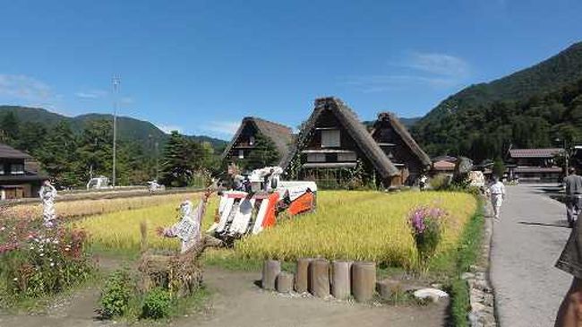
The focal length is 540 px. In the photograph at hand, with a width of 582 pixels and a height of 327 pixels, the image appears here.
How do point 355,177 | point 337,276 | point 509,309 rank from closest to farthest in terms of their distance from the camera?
point 509,309 < point 337,276 < point 355,177

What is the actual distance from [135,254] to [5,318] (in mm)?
4410

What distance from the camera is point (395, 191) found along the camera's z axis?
2889 cm

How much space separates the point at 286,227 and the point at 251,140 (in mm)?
38578

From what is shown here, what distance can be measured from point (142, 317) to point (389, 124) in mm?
35640

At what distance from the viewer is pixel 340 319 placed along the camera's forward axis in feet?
21.9

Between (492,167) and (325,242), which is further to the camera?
(492,167)

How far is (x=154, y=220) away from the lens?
50.1 feet

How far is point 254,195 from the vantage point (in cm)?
1300

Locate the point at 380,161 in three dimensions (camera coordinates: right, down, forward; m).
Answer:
(5.13, -0.10, 31.39)

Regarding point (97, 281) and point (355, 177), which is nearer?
point (97, 281)

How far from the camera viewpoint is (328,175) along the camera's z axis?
34.5 meters

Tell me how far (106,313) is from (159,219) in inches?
335

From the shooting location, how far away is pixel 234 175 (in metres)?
15.2

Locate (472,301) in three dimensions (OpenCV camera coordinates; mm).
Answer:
(2247, 1709, 6750)

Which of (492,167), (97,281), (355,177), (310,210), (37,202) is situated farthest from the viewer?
(492,167)

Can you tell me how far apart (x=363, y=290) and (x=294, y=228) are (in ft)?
16.3

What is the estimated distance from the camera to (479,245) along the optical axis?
11391 mm

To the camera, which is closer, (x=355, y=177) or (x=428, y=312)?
(x=428, y=312)

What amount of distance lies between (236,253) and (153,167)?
61.2 m

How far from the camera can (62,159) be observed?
51.5m

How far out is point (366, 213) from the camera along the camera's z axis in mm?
14891

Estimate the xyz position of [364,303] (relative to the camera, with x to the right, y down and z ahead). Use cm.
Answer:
(101, 191, 743)
